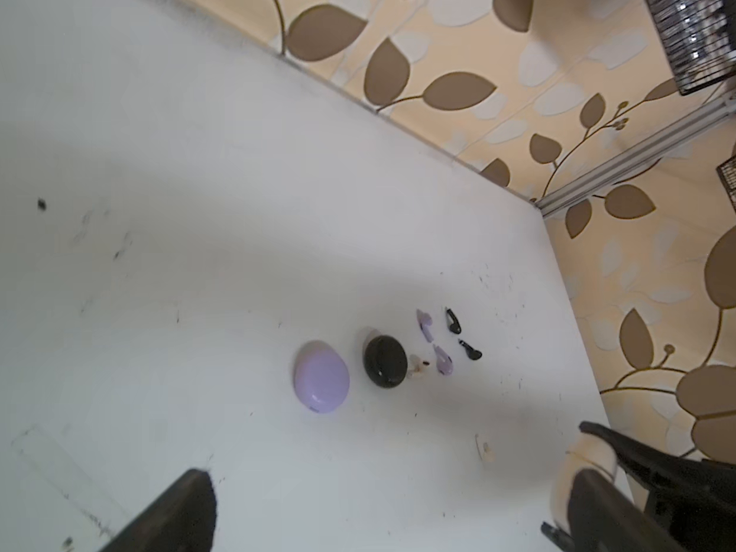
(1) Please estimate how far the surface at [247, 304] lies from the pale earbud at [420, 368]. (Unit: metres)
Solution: 0.203
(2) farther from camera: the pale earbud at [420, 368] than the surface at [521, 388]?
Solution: No.
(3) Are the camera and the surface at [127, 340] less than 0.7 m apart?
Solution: Yes.
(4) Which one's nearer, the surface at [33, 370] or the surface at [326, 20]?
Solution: surface at [33, 370]
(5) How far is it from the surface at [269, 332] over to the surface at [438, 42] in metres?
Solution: 0.421
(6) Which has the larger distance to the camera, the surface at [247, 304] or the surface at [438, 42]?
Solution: surface at [438, 42]
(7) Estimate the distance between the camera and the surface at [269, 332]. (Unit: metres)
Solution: 0.341
